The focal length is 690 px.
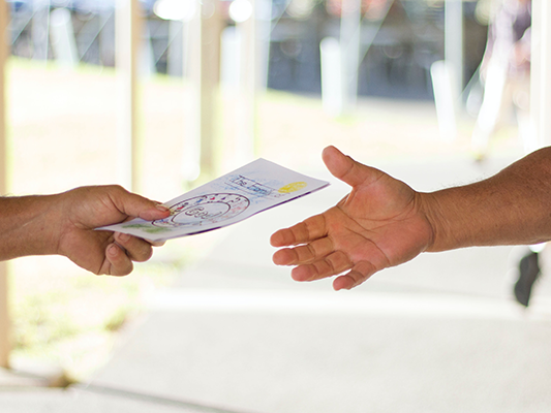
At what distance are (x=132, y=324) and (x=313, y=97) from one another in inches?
432

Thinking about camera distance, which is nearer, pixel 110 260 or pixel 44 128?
pixel 110 260

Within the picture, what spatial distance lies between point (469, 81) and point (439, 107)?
7.81ft

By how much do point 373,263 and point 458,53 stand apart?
436 inches

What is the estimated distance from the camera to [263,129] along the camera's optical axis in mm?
10073

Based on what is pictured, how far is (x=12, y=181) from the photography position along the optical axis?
6.30 meters

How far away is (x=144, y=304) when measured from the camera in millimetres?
3679

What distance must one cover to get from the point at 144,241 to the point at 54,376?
4.01ft

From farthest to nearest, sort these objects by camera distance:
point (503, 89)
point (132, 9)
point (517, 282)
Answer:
point (503, 89) > point (132, 9) > point (517, 282)

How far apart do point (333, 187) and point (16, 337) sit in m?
3.76

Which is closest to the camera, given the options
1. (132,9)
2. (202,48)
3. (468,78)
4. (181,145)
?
(132,9)

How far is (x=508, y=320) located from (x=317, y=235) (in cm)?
194

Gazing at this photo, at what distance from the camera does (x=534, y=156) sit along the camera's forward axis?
1715mm

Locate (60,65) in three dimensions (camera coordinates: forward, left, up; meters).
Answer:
(12.66, 3.97, 2.61)

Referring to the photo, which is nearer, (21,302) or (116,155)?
(21,302)

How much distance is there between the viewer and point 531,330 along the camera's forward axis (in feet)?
10.3

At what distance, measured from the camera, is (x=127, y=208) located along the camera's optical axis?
62.8 inches

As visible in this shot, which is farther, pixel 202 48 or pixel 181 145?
pixel 181 145

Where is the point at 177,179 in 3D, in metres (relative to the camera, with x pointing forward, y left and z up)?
(6.96, 0.99, 0.28)

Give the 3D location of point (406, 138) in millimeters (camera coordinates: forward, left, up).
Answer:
(9961, -1860, 962)

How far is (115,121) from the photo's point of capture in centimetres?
934

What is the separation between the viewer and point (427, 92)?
15.0 m

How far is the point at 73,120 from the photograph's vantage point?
9.06 metres
